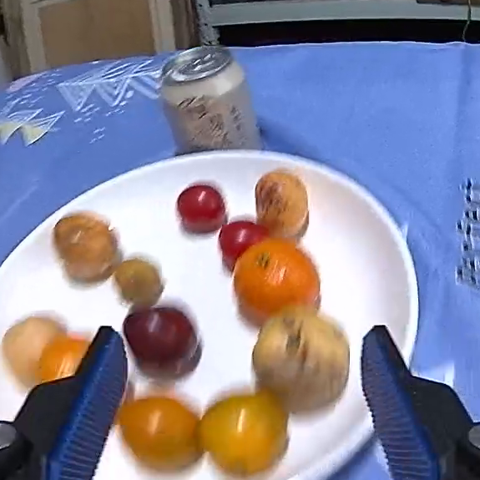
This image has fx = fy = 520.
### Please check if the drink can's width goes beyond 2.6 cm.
Yes.

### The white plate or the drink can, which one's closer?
white plate

